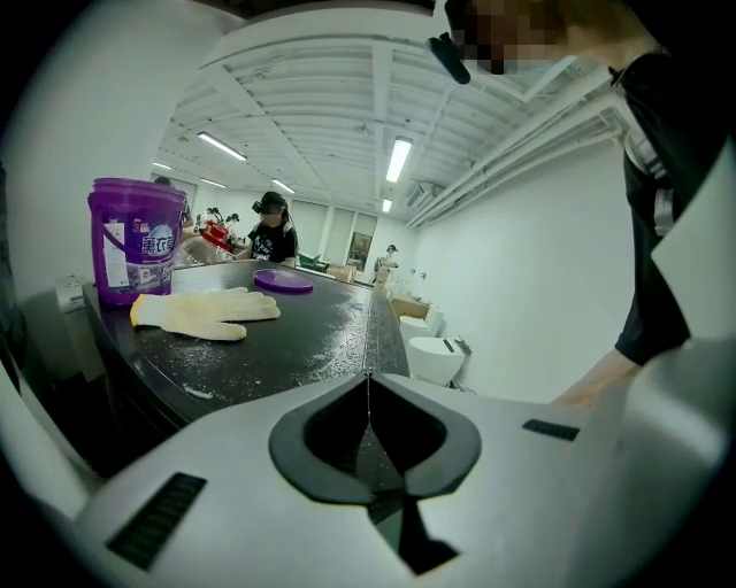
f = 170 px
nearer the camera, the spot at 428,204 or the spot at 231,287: the spot at 231,287
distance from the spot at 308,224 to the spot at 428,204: 10.3 feet
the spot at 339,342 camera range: 0.8 feet
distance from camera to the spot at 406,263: 15.3 feet
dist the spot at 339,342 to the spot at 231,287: 0.8 feet
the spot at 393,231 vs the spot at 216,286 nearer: the spot at 216,286
